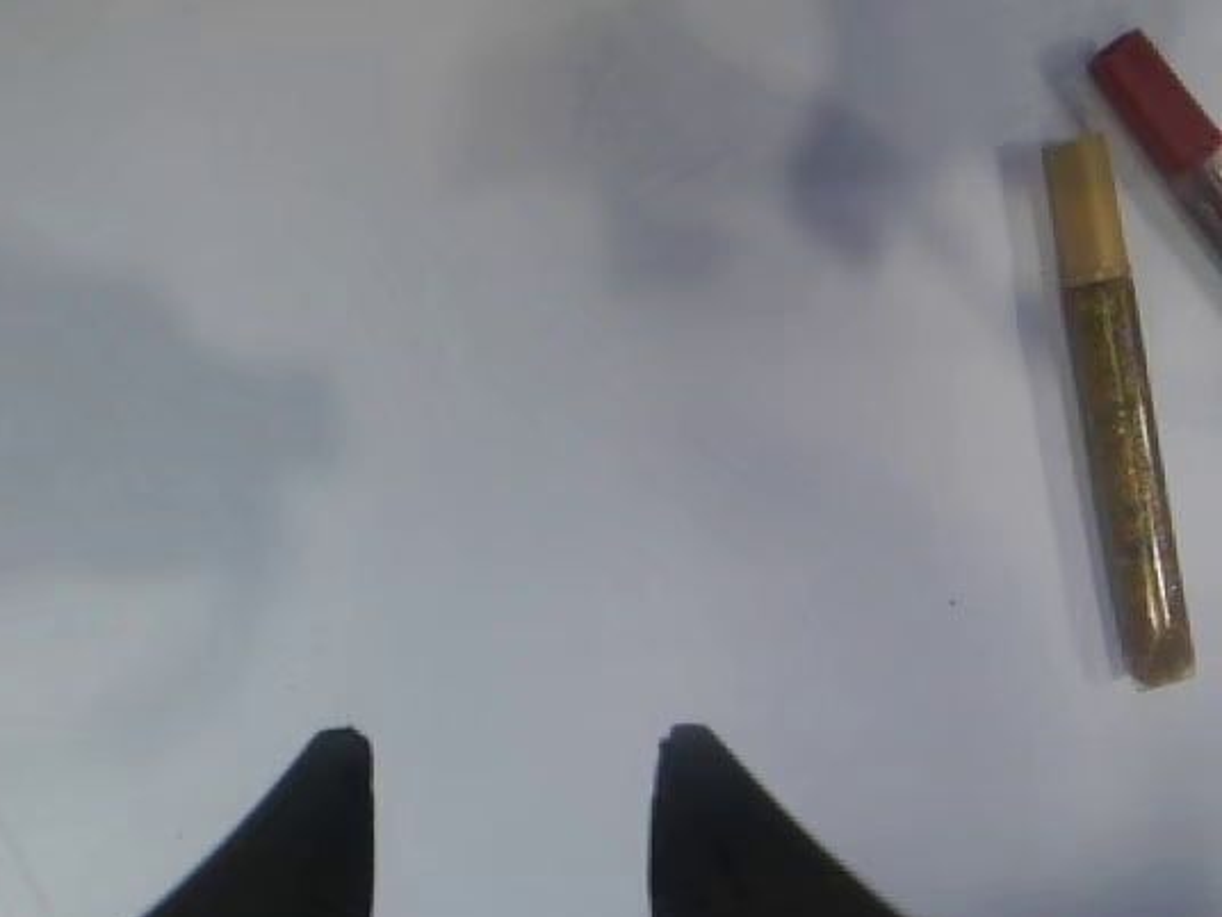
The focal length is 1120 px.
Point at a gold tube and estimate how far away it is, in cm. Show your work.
Location: (1113, 411)
Opposite edges: (1072, 140), (1160, 685)
Apparent size = sqrt((1160 - 1072)**2 + (685 - 140)**2) = 552 px
True size ~ 12.7 cm
Depth = focal length * true size / apparent size = 1120 * 12.7 / 552 = 25.8 cm
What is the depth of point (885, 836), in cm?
27.2
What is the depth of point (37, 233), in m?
0.232
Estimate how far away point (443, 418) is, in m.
0.247
